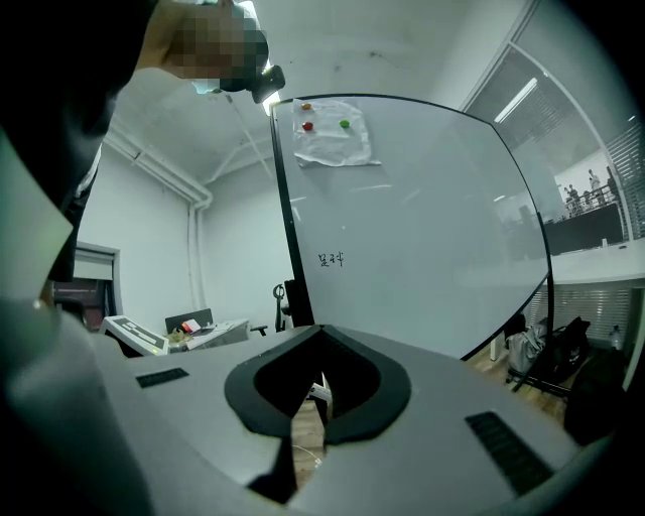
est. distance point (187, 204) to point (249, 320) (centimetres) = 223.5
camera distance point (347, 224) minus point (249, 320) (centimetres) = -174.2
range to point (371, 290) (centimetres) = 29.1
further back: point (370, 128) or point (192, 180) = point (192, 180)
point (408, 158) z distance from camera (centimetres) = 33.9
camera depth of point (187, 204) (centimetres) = 203.3
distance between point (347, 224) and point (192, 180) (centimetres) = 274.6
